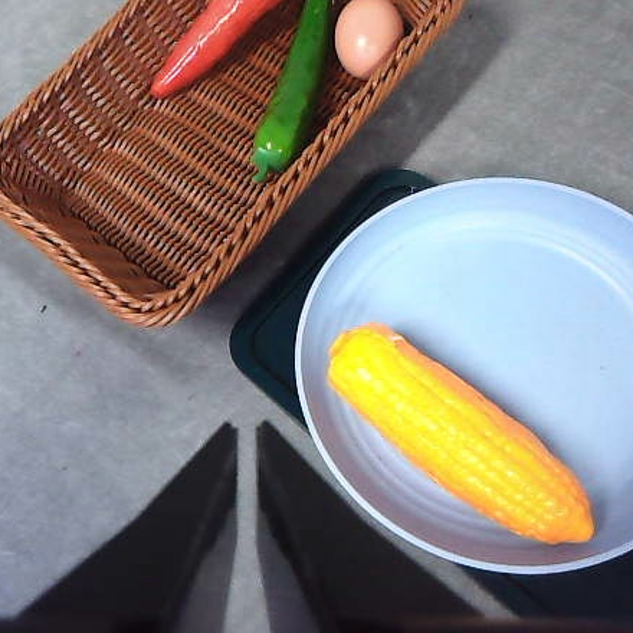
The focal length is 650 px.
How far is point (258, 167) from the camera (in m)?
0.391
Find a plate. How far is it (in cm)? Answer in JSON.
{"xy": [534, 287], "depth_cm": 35.0}
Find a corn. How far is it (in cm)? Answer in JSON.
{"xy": [440, 423], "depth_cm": 29.5}
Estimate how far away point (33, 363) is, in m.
0.414
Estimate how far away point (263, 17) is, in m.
0.468
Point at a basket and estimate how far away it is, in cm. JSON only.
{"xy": [127, 183], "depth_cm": 44.3}
